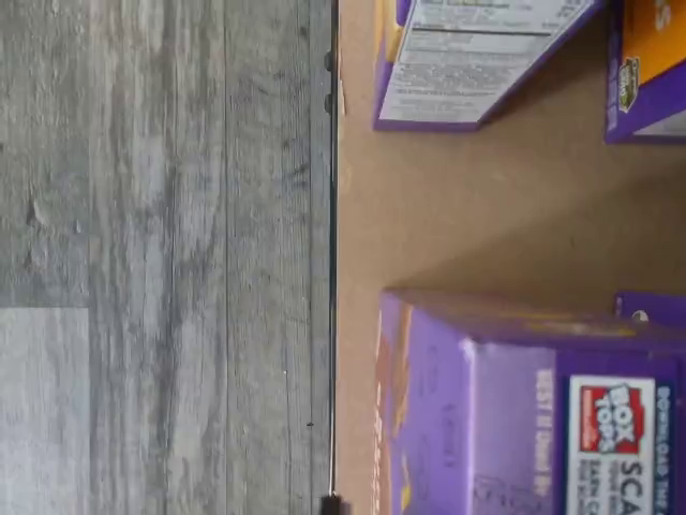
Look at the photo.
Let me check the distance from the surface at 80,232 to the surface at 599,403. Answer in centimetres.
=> Approximately 32.8 centimetres
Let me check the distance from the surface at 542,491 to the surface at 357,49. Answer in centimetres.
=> Approximately 24.2 centimetres
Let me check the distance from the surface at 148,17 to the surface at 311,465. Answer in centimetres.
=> Approximately 26.6 centimetres
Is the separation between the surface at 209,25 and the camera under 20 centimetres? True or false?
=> False
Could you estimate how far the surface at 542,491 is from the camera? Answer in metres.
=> Approximately 0.096 metres
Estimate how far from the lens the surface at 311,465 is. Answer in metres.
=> Approximately 0.367 metres
